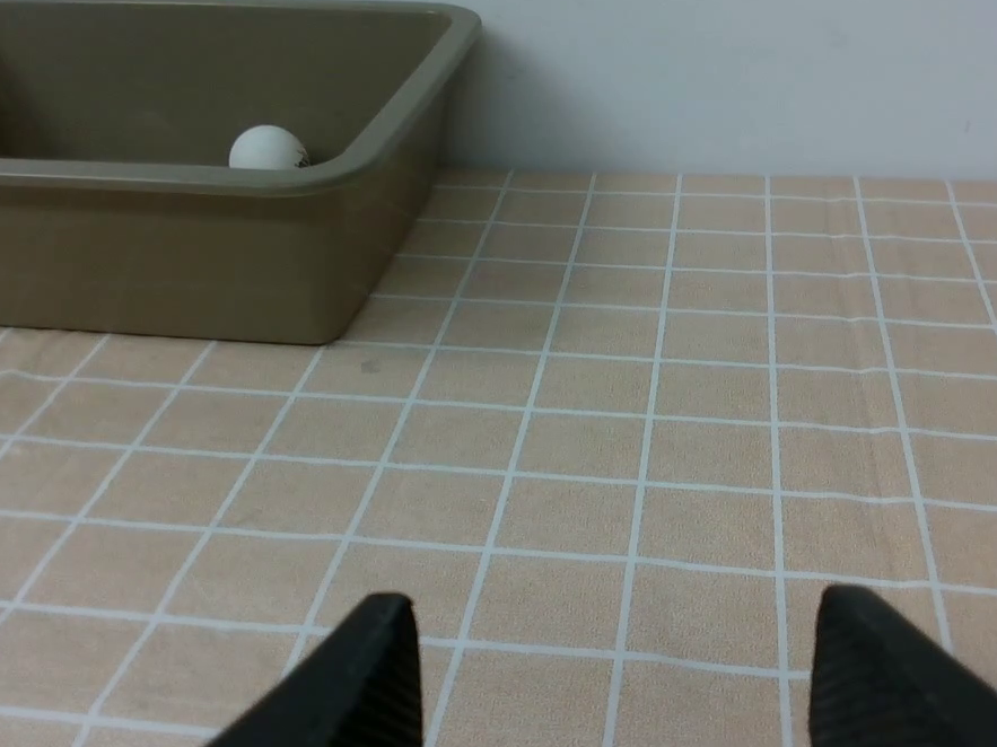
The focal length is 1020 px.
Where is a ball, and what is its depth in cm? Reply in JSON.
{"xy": [267, 147], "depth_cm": 52.9}
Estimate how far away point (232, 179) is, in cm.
36.4
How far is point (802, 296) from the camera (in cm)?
46.8
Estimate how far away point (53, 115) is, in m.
0.582
